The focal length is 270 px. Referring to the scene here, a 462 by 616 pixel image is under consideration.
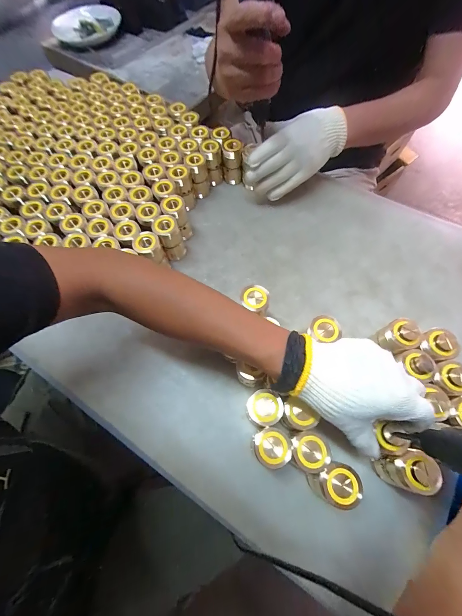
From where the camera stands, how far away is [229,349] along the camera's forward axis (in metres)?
0.265

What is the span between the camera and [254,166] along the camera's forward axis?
1.469 feet

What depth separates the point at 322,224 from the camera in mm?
480

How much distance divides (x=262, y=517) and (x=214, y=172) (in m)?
0.574

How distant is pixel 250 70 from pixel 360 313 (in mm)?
375

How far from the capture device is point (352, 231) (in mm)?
479

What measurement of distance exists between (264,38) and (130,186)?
27.4 centimetres

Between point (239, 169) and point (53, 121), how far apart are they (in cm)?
38.1

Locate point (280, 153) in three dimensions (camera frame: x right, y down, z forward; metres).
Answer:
(0.081, -0.254, 0.438)

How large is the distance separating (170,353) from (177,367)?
26 millimetres

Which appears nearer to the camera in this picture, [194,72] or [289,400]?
[289,400]

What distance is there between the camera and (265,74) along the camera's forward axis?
351 mm

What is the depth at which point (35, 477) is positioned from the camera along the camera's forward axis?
18.19 inches

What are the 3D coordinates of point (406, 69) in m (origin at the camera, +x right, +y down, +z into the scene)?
(0.411, -0.559, 0.624)

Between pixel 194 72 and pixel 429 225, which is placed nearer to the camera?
pixel 429 225

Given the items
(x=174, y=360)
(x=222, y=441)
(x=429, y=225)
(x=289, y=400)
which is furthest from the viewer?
(x=429, y=225)

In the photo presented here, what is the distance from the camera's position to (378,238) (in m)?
0.474

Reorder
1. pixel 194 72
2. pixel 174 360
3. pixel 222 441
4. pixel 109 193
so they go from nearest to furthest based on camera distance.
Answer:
1. pixel 222 441
2. pixel 174 360
3. pixel 109 193
4. pixel 194 72

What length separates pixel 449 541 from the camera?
6.81 inches

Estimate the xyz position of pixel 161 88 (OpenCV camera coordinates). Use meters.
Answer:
(-0.183, -0.584, 0.708)

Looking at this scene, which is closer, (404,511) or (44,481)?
(404,511)

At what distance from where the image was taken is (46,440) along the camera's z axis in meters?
0.488

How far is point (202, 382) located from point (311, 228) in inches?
12.76
